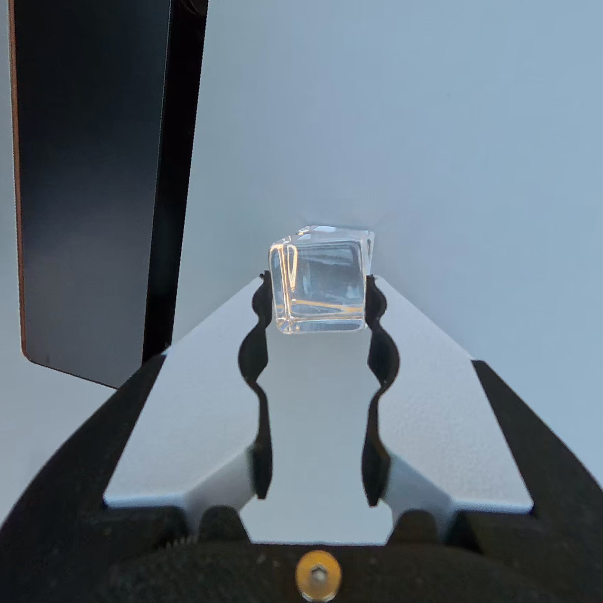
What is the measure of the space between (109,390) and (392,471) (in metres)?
0.270

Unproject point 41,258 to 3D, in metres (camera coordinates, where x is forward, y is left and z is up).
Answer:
(0.268, 0.174, 0.027)

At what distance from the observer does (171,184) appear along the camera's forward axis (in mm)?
241

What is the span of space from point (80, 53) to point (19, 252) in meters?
0.134

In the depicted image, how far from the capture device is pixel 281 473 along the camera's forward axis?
0.896ft

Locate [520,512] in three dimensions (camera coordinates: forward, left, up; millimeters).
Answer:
(59, -36, -34)

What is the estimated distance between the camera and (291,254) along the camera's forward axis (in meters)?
0.154

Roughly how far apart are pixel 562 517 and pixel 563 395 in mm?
194

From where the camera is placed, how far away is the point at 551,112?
18.0 centimetres

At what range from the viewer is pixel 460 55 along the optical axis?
0.183 meters

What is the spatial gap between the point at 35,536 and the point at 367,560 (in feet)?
0.163

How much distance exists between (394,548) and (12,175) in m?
0.304

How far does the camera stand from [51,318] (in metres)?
0.280

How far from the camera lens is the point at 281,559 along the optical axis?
0.051 metres

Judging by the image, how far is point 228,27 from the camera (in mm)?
204

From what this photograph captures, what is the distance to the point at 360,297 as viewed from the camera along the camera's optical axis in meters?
0.151

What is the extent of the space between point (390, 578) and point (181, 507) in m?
0.034

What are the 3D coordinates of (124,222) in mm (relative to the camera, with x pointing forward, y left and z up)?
(247, 110, 48)
